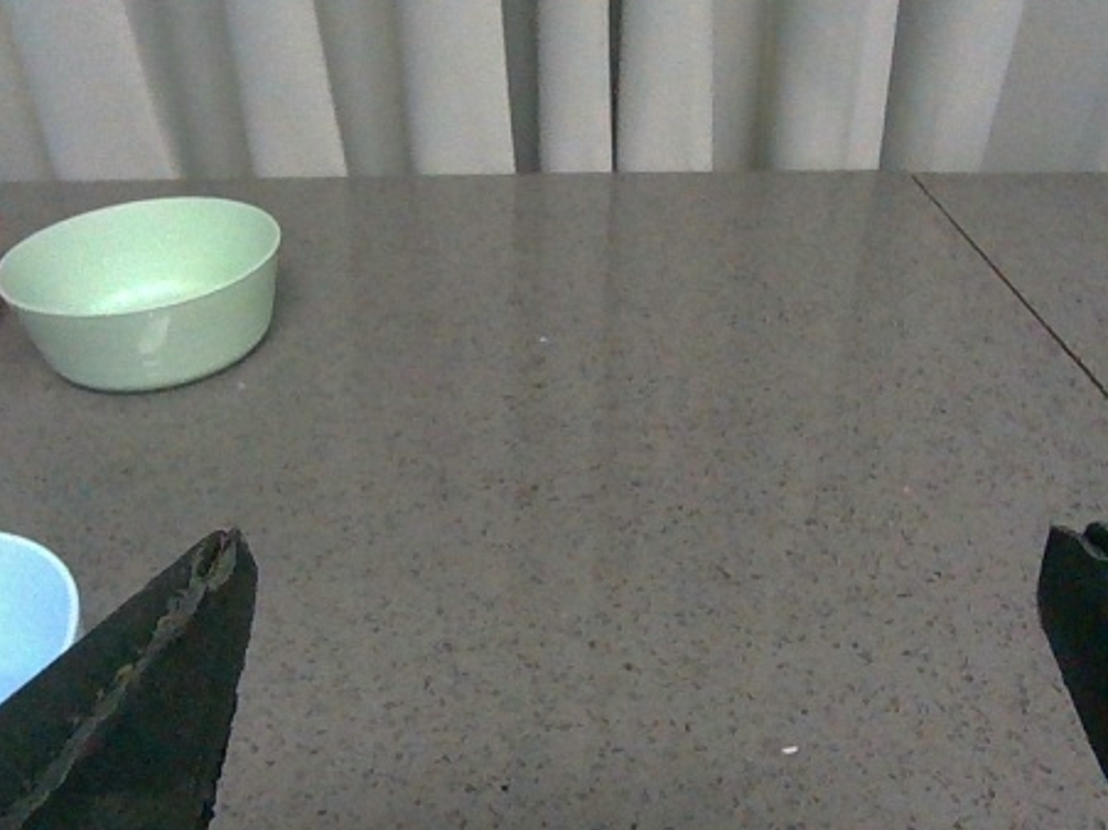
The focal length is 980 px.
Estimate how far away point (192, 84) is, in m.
0.624
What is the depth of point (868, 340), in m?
0.443
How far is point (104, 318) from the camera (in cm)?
37.3
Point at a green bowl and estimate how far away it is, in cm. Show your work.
Position in the image: (173, 325)
Opposite edges: (18, 316), (273, 274)
Size in the image = √((273 - 18)² + (316 - 274)²) = 258 px
Real size ≈ 9.9 cm
Distance = focal length × real size / size in the image = 980 × 9.9 / 258 = 37.6 cm
